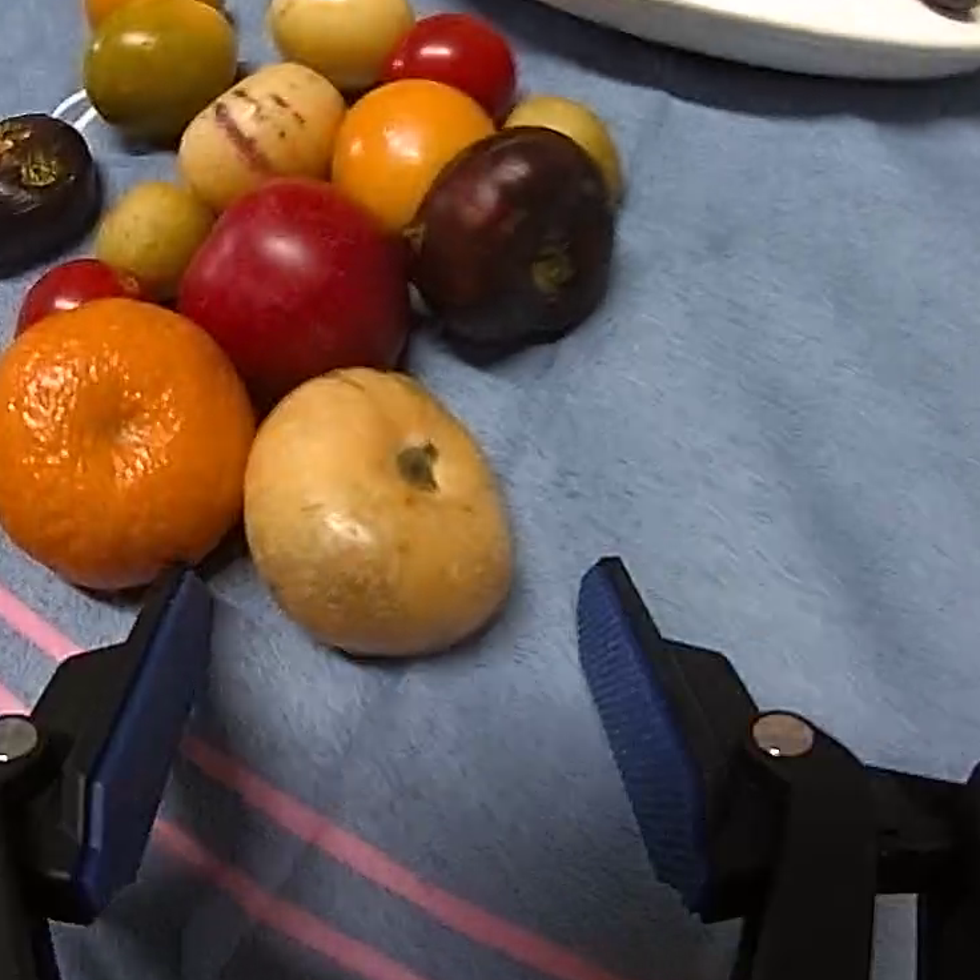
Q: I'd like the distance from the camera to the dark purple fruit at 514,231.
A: Roughly 135mm from the viewpoint.
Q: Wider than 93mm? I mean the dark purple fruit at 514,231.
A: no
